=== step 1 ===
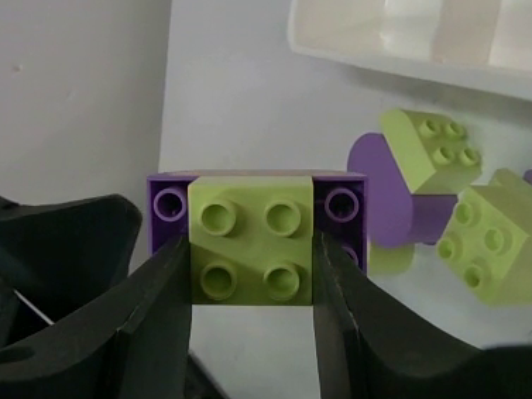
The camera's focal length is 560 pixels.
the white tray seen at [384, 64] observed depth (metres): 0.23
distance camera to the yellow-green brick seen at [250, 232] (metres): 0.14
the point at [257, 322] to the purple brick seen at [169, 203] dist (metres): 0.32
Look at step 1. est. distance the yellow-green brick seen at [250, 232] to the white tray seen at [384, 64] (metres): 0.13
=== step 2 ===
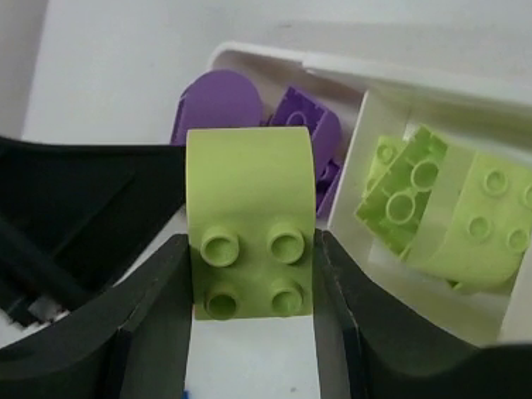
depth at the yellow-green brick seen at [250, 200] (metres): 0.14
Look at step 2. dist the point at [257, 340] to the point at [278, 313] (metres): 0.19
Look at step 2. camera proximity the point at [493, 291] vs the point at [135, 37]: point at [493, 291]
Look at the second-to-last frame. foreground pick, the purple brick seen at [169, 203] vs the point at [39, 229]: purple brick seen at [169, 203]
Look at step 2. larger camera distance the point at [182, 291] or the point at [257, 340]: point at [257, 340]
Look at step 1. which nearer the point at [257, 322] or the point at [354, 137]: point at [354, 137]
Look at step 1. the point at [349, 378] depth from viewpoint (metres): 0.08
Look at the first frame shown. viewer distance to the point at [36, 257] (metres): 0.21
